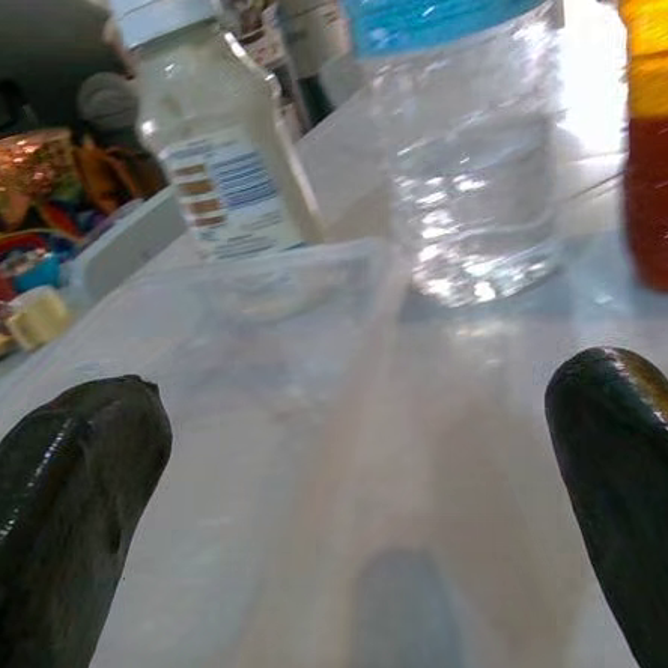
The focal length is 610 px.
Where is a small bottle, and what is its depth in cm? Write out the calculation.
Position in the image: (211, 142)
Edge pixels: (144, 144), (279, 102)
Apparent span = √((279 - 144)² + (144 - 102)²) = 141 px
Physical span ≈ 5.7 cm
Depth = focal length × physical span / apparent span = 610 × 5.7 / 141 = 24.7 cm
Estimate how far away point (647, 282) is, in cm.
20.3
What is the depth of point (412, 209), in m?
0.22
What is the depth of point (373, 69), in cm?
19.3
